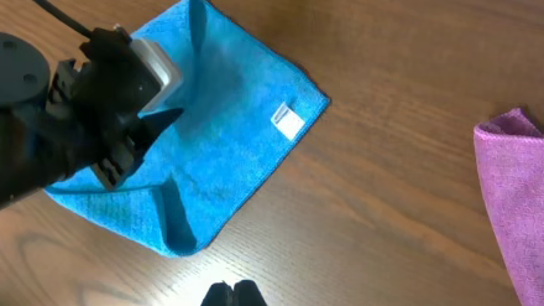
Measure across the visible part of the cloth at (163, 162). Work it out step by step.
Physical span ≈ 24.8 cm
Endpoints: (114, 231), (253, 38)
Apparent span = √((253 − 114)² + (231 − 38)²) = 238 px
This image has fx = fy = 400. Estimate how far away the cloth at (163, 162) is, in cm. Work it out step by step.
Distance = focal length × physical span / apparent span = 400 × 24.8 / 238 = 41.7 cm
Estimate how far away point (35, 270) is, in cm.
50.4
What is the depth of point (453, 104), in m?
0.323
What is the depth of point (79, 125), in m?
0.307
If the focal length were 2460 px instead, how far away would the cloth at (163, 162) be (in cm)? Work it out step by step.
Distance = focal length × physical span / apparent span = 2460 × 24.8 / 238 = 256.3 cm
